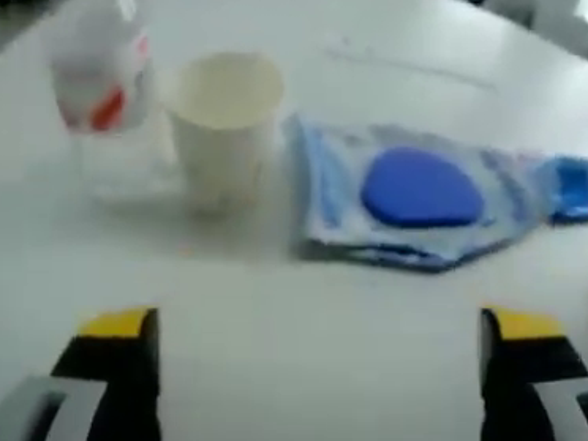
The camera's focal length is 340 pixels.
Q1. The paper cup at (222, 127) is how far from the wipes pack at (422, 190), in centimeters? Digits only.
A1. 16.1

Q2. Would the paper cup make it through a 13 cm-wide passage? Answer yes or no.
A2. Yes

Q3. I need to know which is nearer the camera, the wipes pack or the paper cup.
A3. paper cup

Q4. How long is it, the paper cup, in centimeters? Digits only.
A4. 9.5

